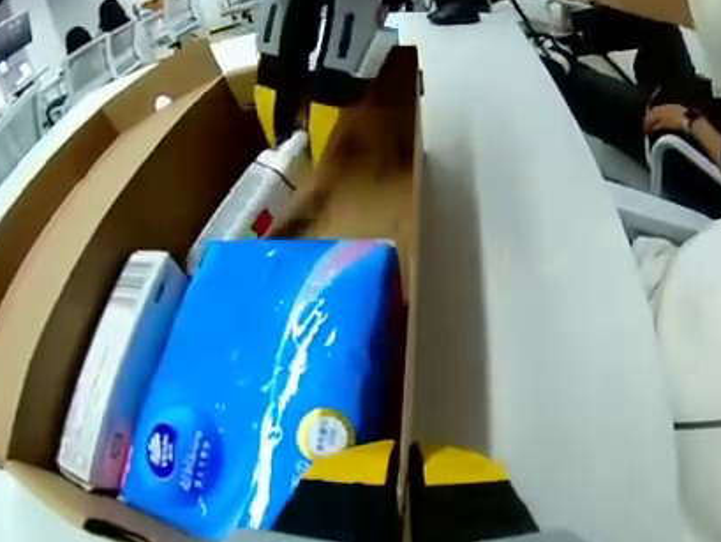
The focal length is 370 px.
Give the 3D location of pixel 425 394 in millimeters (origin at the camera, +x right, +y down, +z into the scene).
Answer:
(31, 60, 172)

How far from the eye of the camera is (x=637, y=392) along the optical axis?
0.15 metres

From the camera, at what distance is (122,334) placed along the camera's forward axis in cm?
14.0

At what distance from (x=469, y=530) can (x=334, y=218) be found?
0.702 feet

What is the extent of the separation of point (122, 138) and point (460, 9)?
22.99 inches

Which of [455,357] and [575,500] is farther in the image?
[455,357]

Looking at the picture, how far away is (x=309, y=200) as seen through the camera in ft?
0.87

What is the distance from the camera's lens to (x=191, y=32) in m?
2.83

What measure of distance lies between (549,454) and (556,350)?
0.06 metres

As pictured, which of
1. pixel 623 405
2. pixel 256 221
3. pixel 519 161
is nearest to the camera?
pixel 623 405

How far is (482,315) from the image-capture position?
0.19m

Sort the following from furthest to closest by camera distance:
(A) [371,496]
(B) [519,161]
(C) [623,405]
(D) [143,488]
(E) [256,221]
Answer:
(B) [519,161]
(E) [256,221]
(C) [623,405]
(D) [143,488]
(A) [371,496]

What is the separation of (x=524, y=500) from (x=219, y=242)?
19.0 centimetres

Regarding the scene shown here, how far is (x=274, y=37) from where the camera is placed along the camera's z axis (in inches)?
7.42

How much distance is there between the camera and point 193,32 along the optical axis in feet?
9.35

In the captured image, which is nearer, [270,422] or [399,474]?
[399,474]

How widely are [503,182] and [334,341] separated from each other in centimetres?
19.4

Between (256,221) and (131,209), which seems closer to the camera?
(131,209)

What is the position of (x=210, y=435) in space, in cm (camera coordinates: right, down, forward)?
(-5.4, 5.7, 11.4)

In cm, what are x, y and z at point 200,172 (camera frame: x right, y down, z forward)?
(-11.0, -6.7, 23.1)

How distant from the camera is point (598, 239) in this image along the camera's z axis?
0.21 m

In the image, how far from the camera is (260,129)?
0.947 ft

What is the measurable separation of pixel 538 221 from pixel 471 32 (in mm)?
465
